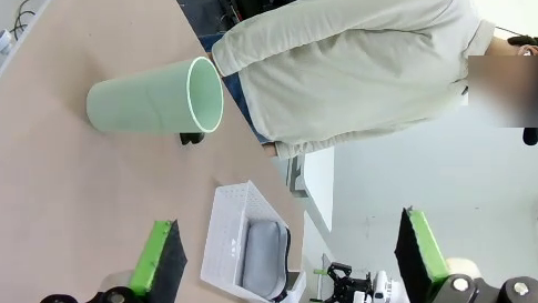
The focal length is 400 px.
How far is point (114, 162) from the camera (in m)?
0.522
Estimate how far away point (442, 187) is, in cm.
307.8
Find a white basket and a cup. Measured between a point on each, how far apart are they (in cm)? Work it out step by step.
White basket: at (239, 204), depth ≈ 76.6 cm
Cup: at (176, 97), depth ≈ 41.9 cm
Gap in the image plane ≈ 19.7 cm
Depth gap = 76.6 - 41.9 = 34.7 cm
Distance = √(gap in the image plane² + depth gap²) = √(19.7² + 34.7²) = 39.9 cm
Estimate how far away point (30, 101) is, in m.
0.390
